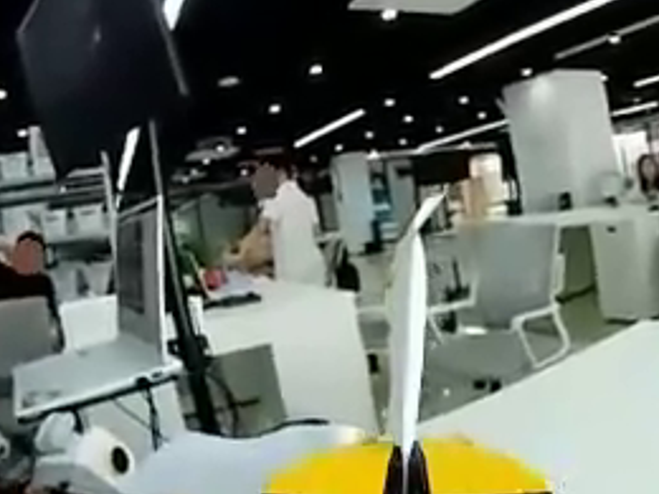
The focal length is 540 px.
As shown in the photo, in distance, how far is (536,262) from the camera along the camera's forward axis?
7.462ft

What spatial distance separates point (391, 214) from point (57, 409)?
14.741ft

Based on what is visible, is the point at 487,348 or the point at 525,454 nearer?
the point at 525,454

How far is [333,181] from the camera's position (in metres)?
5.07

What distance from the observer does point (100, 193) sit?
189.06 inches

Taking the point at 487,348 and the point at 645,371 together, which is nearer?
the point at 645,371

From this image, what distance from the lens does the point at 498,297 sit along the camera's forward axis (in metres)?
2.42

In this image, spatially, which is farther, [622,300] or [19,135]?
[19,135]

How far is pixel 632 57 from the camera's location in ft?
16.47

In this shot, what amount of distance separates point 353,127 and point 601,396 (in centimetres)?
467.3

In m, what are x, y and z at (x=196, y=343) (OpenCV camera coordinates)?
(-0.239, 0.173, 0.925)

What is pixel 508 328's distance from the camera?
2.28 m

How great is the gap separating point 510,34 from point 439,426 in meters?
4.65

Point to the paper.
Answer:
(411, 323)

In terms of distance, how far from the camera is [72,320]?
1789mm

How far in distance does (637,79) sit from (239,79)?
14.205 feet

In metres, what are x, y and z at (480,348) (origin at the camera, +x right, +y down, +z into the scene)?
(0.611, 0.426, 2.115)

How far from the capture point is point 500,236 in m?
2.53
